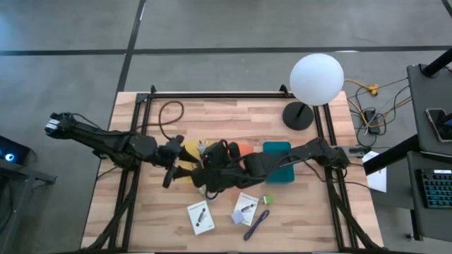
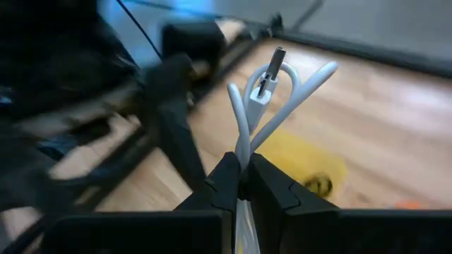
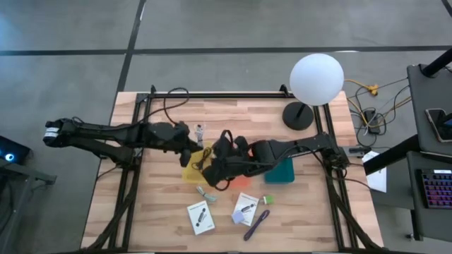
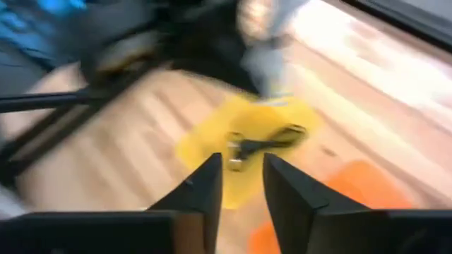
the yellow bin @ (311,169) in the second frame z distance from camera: 380 mm
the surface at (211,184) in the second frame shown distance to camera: 73 mm
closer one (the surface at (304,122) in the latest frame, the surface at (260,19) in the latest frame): the surface at (304,122) in the latest frame
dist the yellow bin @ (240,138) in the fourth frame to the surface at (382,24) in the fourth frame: 360 mm
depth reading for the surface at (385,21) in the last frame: 445 mm
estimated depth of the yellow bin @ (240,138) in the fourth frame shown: 402 mm
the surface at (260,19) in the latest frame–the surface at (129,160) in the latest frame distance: 405 mm
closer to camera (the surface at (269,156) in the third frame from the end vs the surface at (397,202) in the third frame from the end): the surface at (397,202) in the third frame from the end
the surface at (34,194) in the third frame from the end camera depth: 90 mm
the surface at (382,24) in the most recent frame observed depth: 446 mm
